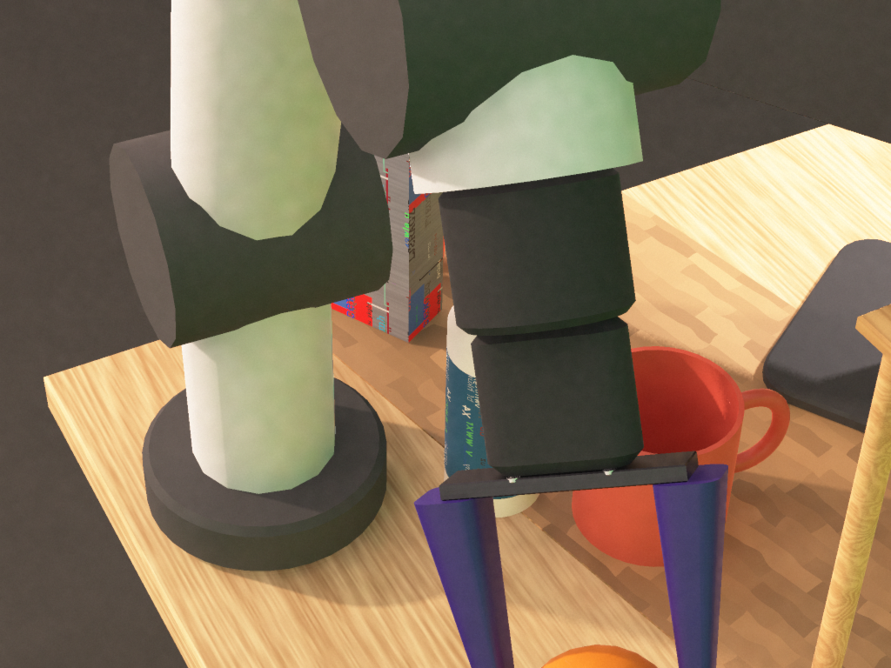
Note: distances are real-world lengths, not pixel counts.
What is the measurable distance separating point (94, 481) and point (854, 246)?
0.51 meters

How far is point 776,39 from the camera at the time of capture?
3.527 feet

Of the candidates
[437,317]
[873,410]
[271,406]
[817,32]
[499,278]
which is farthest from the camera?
[437,317]

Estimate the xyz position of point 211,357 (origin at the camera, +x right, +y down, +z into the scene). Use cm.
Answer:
(-11.9, 1.2, 95.8)

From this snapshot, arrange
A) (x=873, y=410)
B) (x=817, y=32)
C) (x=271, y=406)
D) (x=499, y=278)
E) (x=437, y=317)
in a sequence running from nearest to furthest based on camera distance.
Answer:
1. (x=499, y=278)
2. (x=873, y=410)
3. (x=271, y=406)
4. (x=817, y=32)
5. (x=437, y=317)

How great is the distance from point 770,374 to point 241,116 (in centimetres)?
43.5

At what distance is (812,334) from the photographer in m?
1.16

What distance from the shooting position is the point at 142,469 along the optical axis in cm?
107.7

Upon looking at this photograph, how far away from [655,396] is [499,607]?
0.40m

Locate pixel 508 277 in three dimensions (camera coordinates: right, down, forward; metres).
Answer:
(0.021, -0.018, 0.619)

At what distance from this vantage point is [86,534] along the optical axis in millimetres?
2001

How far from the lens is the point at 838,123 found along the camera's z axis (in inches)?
42.78

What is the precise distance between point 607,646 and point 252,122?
0.29 m

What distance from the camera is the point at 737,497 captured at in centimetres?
106.6

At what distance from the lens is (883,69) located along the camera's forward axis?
105.0 centimetres

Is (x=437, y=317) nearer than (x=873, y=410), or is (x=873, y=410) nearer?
(x=873, y=410)

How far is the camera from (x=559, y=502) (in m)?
1.06

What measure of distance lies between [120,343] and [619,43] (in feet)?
5.52

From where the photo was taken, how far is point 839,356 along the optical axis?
3.745 ft

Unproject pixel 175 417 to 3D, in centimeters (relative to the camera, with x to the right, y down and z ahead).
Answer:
(-15.2, 4.7, 105.9)

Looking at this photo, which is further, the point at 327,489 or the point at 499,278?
the point at 327,489

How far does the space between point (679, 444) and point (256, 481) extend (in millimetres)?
244

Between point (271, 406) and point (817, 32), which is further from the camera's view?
point (817, 32)
